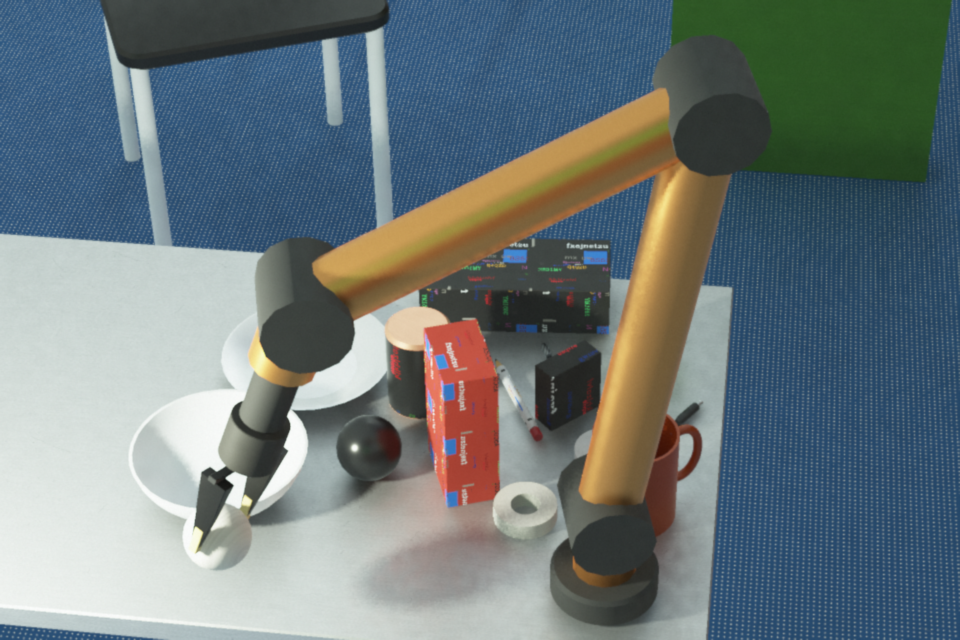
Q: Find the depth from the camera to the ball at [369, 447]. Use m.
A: Depth: 2.28 m.
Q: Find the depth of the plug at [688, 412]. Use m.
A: Depth: 2.39 m.
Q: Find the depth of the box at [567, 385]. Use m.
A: Depth: 2.35 m.
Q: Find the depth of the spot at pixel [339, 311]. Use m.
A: Depth: 1.87 m.
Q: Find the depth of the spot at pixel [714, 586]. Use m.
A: Depth: 3.05 m.
